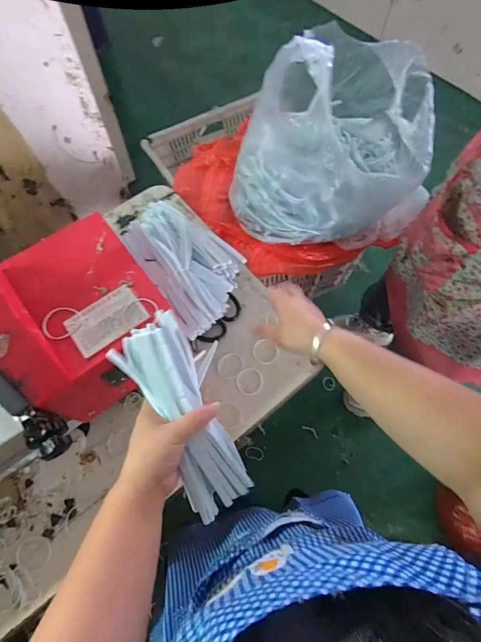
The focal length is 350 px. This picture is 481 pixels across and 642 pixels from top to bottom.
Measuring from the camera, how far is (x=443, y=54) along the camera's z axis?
175.0cm

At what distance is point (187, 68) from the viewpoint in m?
1.914

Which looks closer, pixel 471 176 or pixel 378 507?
pixel 471 176

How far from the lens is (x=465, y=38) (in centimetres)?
164.1

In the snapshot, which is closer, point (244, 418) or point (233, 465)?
point (233, 465)

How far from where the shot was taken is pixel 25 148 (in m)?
0.703

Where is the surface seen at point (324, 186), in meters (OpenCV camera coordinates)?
(0.151, -0.242, 0.637)

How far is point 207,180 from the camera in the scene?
2.775ft

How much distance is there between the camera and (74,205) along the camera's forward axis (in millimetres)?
879

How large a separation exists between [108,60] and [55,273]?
196.3 cm

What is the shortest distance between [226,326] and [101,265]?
10.02 inches

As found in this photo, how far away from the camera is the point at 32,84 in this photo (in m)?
0.653

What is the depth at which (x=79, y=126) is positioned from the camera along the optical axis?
0.747 m

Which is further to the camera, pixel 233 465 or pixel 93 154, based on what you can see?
pixel 93 154

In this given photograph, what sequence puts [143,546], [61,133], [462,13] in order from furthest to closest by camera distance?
[462,13] → [61,133] → [143,546]

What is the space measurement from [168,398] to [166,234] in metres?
0.344

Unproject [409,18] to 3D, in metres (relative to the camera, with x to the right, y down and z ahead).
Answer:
(0.805, -1.440, 1.689)

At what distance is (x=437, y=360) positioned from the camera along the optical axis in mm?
775

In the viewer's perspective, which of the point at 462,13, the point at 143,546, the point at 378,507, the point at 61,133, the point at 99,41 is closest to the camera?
the point at 143,546

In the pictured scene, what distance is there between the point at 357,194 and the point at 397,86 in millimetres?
207

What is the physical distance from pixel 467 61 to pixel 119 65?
1.755 metres

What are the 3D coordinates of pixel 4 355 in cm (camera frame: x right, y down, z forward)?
(-26.2, 3.8, 39.4)

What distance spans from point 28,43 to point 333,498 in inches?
40.58
